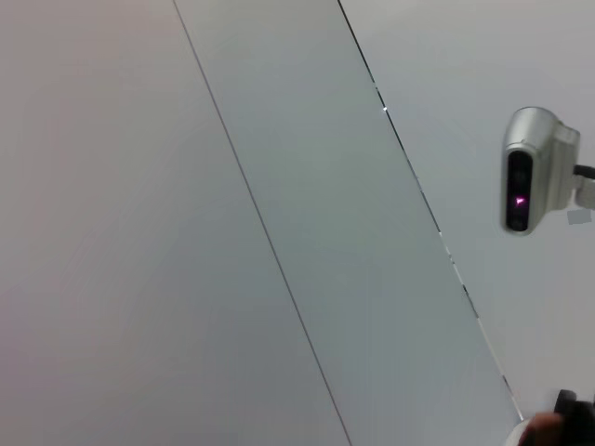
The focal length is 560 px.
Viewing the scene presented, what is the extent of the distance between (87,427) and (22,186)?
21.1 centimetres

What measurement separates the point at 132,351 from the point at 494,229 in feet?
2.021

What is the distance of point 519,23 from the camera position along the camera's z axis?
2.665ft

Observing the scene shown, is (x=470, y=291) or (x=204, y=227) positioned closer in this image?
(x=204, y=227)

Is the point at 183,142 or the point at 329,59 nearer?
the point at 183,142

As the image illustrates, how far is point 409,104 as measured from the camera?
36.16 inches

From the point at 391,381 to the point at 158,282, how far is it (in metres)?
0.357

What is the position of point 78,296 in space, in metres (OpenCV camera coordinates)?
(-0.183, 0.061, 0.490)

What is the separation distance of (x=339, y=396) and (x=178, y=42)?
46.1cm

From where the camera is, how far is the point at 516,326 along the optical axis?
2.978ft

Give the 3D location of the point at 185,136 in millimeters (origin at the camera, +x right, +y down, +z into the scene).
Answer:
(-118, -100, 635)

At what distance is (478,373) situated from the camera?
0.893m

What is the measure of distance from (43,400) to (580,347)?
0.755m

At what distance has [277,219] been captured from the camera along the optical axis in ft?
2.272

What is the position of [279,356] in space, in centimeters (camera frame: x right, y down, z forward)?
(-1.3, 14.3, 61.8)

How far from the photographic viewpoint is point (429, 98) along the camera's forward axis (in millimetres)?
901

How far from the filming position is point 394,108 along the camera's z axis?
3.055 ft

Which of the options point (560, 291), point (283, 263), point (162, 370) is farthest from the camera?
point (560, 291)

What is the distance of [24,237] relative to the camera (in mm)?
480

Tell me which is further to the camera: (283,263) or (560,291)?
(560,291)

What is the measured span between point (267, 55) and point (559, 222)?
1.615 ft

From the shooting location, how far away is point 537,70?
2.671 ft

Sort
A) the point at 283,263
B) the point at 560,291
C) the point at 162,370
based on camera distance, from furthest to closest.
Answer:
the point at 560,291
the point at 283,263
the point at 162,370
